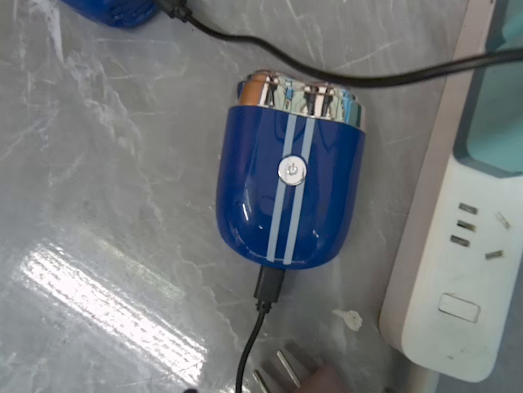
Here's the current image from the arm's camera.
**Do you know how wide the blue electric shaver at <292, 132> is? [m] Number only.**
0.053

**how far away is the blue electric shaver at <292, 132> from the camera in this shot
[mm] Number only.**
131

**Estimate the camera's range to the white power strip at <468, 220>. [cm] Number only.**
14.4

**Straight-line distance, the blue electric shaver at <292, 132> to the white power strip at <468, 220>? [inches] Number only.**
3.1

